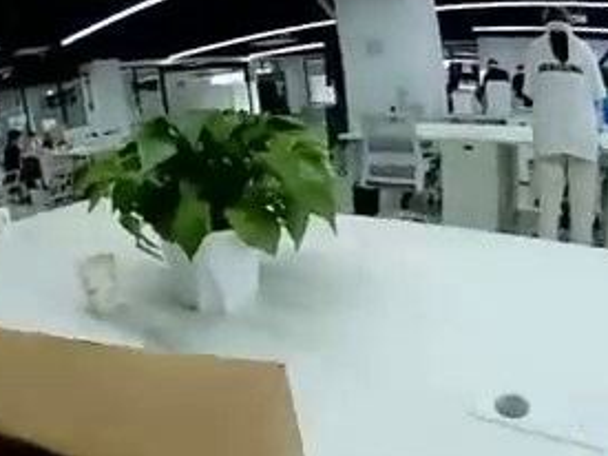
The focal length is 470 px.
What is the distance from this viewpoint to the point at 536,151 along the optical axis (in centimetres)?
252.3

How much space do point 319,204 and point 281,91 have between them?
5404 mm

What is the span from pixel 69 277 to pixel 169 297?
10.87 inches

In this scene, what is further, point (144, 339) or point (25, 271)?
point (25, 271)

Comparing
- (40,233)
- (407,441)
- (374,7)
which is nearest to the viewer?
(407,441)

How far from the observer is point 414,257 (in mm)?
867

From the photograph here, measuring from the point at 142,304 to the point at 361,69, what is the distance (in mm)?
5118

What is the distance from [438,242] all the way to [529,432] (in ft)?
1.923

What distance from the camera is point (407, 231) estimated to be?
1.038m

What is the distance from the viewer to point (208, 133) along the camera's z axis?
1.975 feet

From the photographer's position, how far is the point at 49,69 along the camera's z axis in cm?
525.5

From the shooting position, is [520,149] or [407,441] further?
[520,149]

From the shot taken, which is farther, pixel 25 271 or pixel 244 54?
pixel 244 54

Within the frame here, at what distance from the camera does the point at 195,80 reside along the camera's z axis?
18.393ft

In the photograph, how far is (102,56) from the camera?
5407 mm

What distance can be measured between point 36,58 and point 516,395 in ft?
21.103

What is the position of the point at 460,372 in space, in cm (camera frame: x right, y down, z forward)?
(18.7, 15.8, 49.9)

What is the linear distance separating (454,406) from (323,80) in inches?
222.86

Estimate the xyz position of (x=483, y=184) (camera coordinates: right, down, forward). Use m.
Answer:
(1.220, -0.289, 2.984)

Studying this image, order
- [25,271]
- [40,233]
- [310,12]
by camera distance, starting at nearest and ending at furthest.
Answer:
[25,271] → [40,233] → [310,12]

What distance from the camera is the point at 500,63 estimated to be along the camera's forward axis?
19.577 ft

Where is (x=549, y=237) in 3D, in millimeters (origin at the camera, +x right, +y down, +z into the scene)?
(1523, 38, 2584)

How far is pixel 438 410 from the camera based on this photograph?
43.9 centimetres
